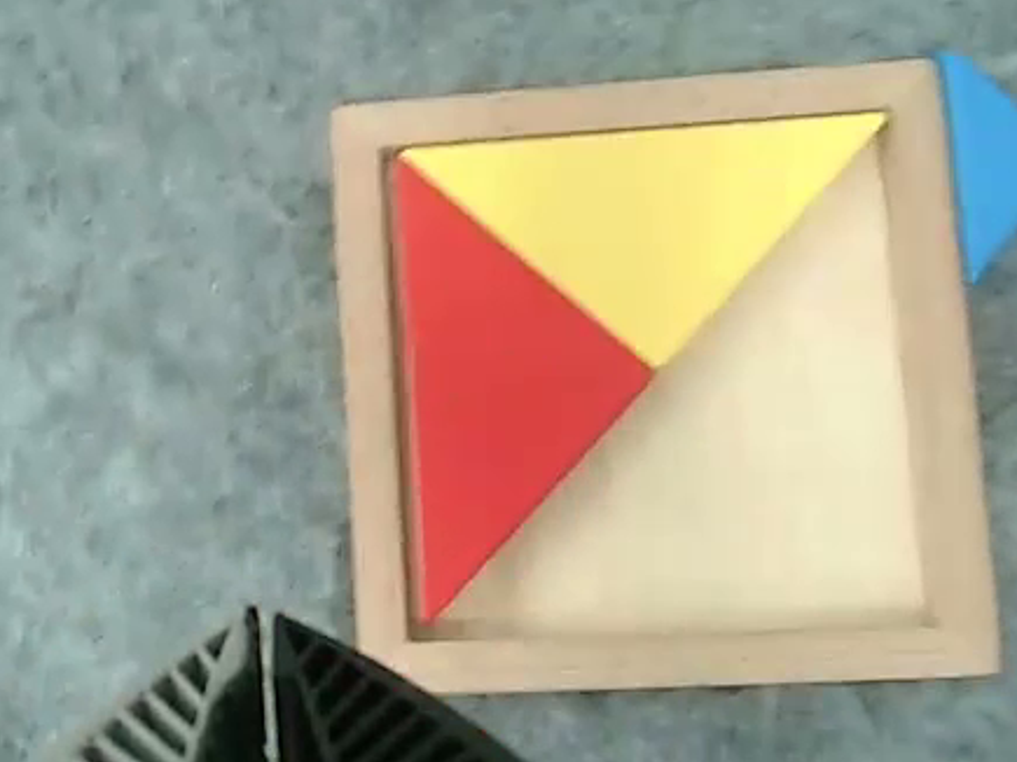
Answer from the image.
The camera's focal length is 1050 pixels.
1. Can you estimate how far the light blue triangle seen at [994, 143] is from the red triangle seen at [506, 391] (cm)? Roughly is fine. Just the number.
10
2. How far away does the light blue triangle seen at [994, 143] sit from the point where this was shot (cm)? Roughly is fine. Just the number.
20
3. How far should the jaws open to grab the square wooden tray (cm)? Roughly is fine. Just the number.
12
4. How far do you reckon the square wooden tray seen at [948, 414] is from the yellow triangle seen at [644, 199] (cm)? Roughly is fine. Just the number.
7
